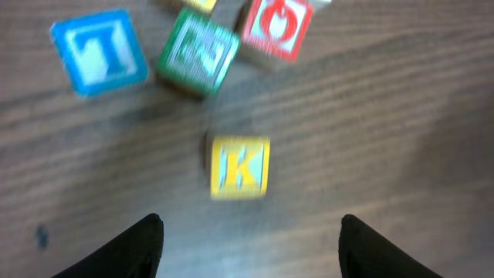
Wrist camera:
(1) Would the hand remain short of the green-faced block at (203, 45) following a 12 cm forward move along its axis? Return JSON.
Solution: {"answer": false}
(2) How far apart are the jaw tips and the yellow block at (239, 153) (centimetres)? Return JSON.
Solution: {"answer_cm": 4.1}
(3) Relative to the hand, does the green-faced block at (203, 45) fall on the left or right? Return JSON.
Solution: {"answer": "left"}
